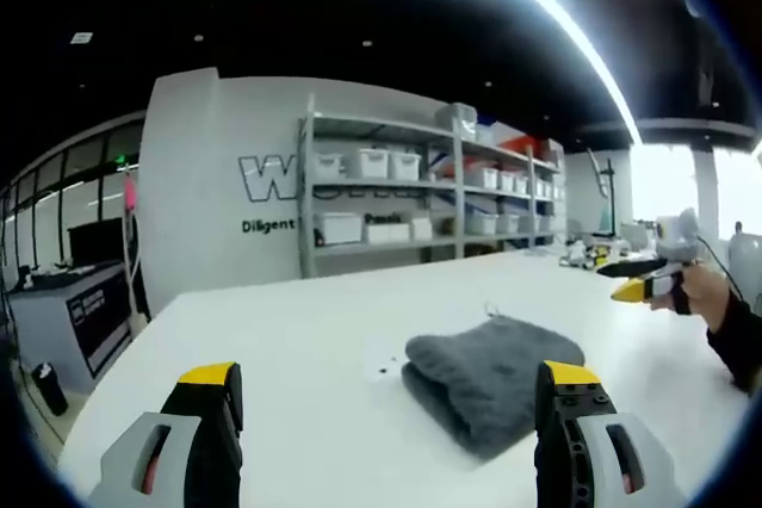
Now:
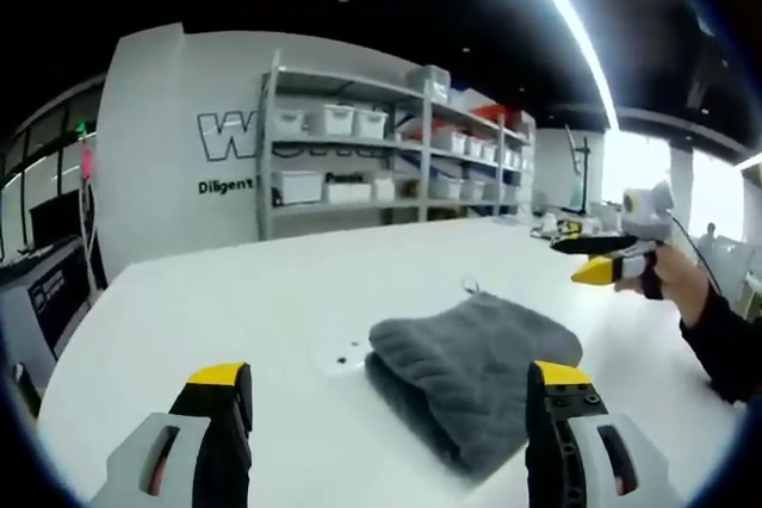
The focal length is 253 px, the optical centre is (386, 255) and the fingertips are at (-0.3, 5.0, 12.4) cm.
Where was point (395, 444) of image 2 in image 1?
[422, 434]
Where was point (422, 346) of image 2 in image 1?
[446, 354]
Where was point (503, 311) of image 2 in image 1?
[514, 328]
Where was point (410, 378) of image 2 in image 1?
[435, 376]
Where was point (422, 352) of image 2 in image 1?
[446, 358]
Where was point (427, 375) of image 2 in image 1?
[448, 373]
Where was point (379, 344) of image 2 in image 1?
[413, 353]
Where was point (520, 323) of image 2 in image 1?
[528, 337]
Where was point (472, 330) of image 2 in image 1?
[487, 343]
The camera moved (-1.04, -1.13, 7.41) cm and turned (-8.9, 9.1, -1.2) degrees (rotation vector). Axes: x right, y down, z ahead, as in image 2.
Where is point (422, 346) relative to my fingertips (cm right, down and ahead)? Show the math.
Match in image 1: (446, 354)
Lens distortion: too large to triangulate
Depth by eye ≈ 19.8 cm
Right of the camera ≈ 3.0 cm
Down from the camera ≈ 7.5 cm
From the fingertips = (right, down, depth) - fingertips = (3.0, 7.5, 19.8) - (-0.3, 5.0, 12.4) = (3.3, 2.5, 7.4) cm
Between the fingers? no
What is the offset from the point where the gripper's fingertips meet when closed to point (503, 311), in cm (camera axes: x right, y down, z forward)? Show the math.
Match in image 1: (514, 328)
Lens distortion: too large to triangulate
Depth by eye ≈ 26.3 cm
Right of the camera ≈ 13.5 cm
Down from the camera ≈ 6.4 cm
From the fingertips = (right, down, depth) - fingertips = (13.5, 6.4, 26.3) - (-0.3, 5.0, 12.4) = (13.8, 1.4, 13.9) cm
Between the fingers? no
